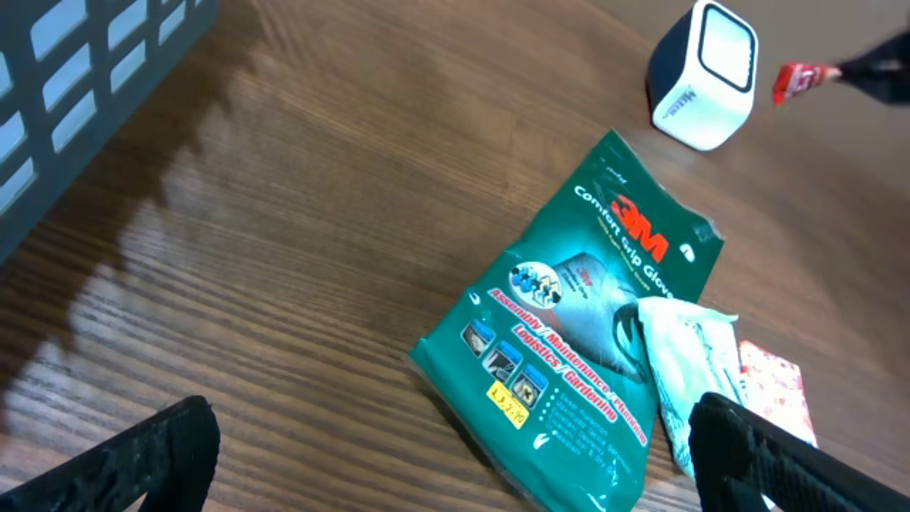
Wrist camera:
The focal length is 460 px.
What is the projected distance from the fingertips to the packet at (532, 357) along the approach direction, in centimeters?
11.6 centimeters.
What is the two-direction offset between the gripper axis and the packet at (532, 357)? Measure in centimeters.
3.9 centimeters to the right and 7.6 centimeters down.
